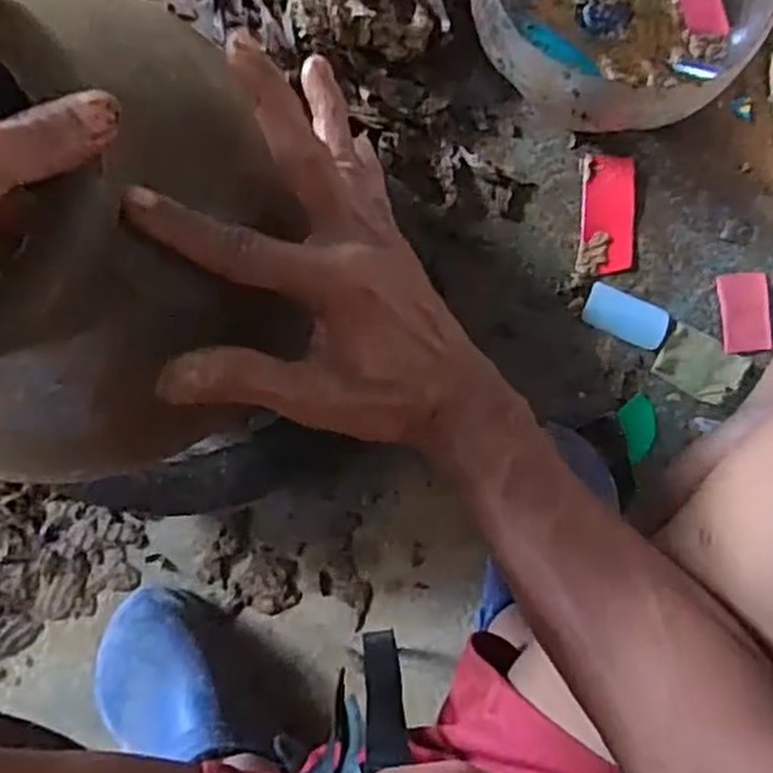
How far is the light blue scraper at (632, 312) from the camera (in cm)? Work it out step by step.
Opposite edges: (585, 300), (669, 336)
True size: about 8.3 cm
Apparent size = sqrt((669 - 585)^2 + (336 - 300)^2) = 91 px
Focal length: about 780 px
Depth = focal length * true size / apparent size = 780 * 8.3 / 91 = 71.1 cm
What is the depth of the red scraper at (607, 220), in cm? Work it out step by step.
Opposite edges: (610, 154), (606, 276)
True size: about 11.2 cm
Apparent size = sqrt((610 - 606)^2 + (276 - 154)^2) = 122 px
Depth = focal length * true size / apparent size = 780 * 11.2 / 122 = 71.6 cm
